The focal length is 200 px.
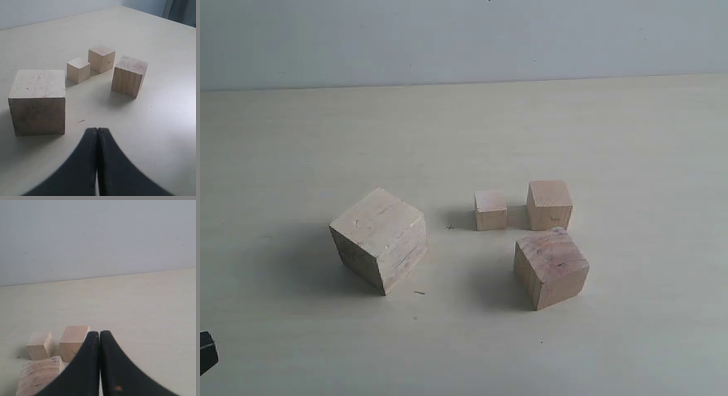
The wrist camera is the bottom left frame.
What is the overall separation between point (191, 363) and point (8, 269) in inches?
26.56

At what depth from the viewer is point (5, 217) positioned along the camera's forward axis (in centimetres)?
65.2

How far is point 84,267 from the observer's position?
2.321 feet

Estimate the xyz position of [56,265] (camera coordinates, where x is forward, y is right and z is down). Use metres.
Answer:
(0.721, -0.149, -0.116)

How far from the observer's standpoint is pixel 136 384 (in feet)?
0.224

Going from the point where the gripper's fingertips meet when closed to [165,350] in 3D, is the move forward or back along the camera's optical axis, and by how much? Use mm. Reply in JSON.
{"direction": "forward", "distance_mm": 260}

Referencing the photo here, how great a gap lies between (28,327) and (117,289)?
0.901ft

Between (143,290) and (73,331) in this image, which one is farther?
(143,290)

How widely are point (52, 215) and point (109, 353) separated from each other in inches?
24.62

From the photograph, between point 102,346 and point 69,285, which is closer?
point 102,346

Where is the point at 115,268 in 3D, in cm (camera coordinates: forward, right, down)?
(69.5, 6.0, -10.3)

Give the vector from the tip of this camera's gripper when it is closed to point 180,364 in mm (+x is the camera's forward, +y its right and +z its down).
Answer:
(228, 139, 83)

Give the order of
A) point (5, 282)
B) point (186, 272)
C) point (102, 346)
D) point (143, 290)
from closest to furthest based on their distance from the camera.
point (102, 346) < point (143, 290) < point (186, 272) < point (5, 282)

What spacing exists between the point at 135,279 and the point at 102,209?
24.0cm

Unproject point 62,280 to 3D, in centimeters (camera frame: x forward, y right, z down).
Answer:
(74.6, -13.3, -6.6)

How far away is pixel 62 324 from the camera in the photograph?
493 mm

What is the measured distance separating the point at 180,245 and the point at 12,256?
0.575 m

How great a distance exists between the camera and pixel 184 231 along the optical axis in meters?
0.604

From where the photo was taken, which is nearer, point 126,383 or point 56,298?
point 126,383

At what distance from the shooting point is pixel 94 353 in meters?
0.091

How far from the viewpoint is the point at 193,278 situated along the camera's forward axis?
60.8 cm

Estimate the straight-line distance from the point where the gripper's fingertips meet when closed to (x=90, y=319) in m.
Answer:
0.375

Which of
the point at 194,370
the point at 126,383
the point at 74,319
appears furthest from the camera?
the point at 74,319

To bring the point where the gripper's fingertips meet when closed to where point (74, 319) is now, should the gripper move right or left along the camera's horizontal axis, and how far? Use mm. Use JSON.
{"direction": "left", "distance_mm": 58}

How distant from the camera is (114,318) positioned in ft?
1.592

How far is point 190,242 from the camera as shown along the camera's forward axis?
61.8cm

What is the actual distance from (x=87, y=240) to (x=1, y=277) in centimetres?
37.6
